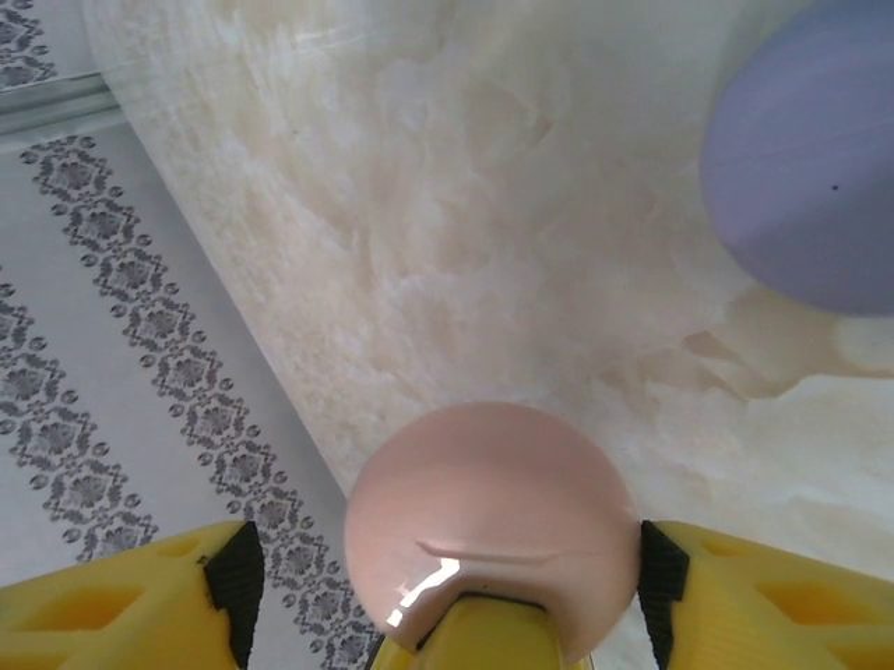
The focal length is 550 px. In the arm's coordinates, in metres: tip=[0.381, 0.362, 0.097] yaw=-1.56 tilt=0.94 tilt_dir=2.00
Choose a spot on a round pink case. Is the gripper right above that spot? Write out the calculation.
Round pink case: at (489, 489)
Where the gripper would land: (450, 548)
Offset right in the image ≈ 0.003 m
Offset up in the image ≈ 0.016 m
Image right, in the arm's axes = (cos(yaw), sin(yaw)) = (cos(-1.56), sin(-1.56)) = (0.011, -1.000)
Image up, in the arm's axes = (-sin(yaw), cos(yaw)) = (1.000, 0.011)
Move = offset right × image right + offset up × image up = 0.003 × (0.011, -1.000) + 0.016 × (1.000, 0.011) = (0.016, -0.003) m
New position = tip + move = (0.381, 0.362) + (0.016, -0.003) = (0.397, 0.359) m
Length of the move = √(0.016² + (-0.003)²) = 0.016 m
Lined up (within 0.02 m)? 0.016 < 0.02, so yes
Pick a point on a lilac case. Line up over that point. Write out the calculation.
Lilac case: at (812, 168)
Where the gripper would land: (450, 548)
Offset right in the image ≈ 0.008 m
Offset up in the image ≈ 0.052 m
Image right, in the arm's axes = (cos(yaw), sin(yaw)) = (cos(-1.56), sin(-1.56)) = (0.011, -1.000)
Image up, in the arm's axes = (-sin(yaw), cos(yaw)) = (1.000, 0.011)
Move = offset right × image right + offset up × image up = 0.008 × (0.011, -1.000) + 0.052 × (1.000, 0.011) = (0.052, -0.007) m
New position = tip + move = (0.381, 0.362) + (0.052, -0.007) = (0.433, 0.355) m
Length of the move = √(0.052² + (-0.007)²) = 0.052 m
Lined up already (within 0.02 m)? 0.052 ≥ 0.02, so no
